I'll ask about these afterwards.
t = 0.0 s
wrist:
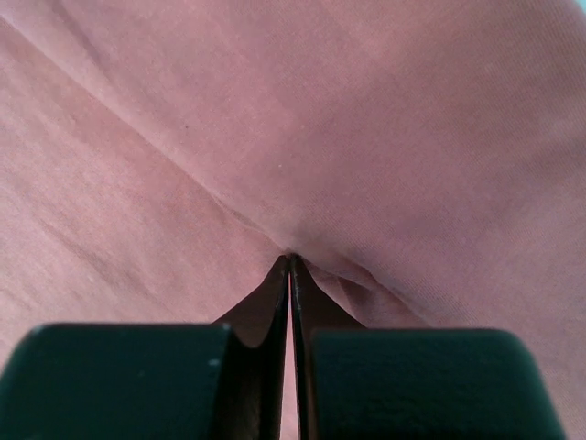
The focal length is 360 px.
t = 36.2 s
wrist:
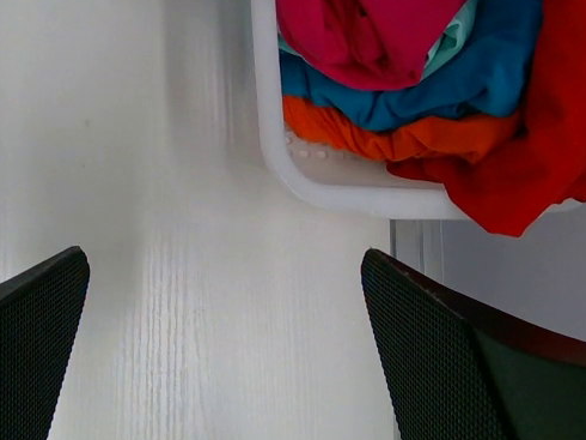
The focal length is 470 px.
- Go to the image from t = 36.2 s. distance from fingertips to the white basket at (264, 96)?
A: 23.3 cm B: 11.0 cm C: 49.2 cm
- B
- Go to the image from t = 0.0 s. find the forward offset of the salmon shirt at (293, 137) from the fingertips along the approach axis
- 1.8 cm
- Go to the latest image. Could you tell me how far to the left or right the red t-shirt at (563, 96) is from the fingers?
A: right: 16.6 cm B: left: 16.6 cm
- A
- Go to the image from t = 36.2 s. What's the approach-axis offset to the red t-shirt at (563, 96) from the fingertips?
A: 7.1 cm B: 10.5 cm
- B
